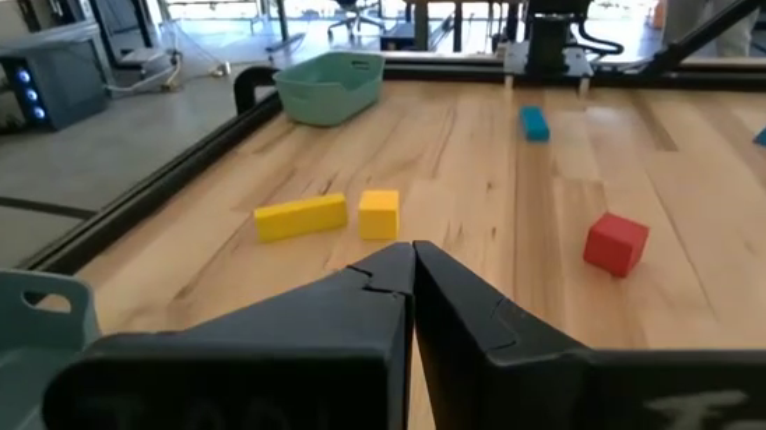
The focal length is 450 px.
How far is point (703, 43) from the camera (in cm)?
61.4
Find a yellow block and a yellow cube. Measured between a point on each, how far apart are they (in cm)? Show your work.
Yellow block: at (290, 219), depth ~ 37.1 cm
Yellow cube: at (380, 201), depth ~ 36.3 cm
Difference in the image plane ~ 7.6 cm
Depth difference = 37.1 - 36.3 = 0.8 cm
Straight-line distance = sqrt(difference in the image plane**2 + depth difference**2) = sqrt(7.6**2 + 0.8**2) = 7.6 cm
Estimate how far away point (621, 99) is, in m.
0.614
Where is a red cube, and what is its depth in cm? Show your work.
Location: (617, 239)
Opposite edges: (605, 268), (625, 218)
Apparent size = sqrt((625 - 605)**2 + (268 - 218)**2) = 54 px
Physical size ~ 3.9 cm
Distance = focal length * physical size / apparent size = 450 * 3.9 / 54 = 32.5 cm
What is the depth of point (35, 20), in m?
3.254
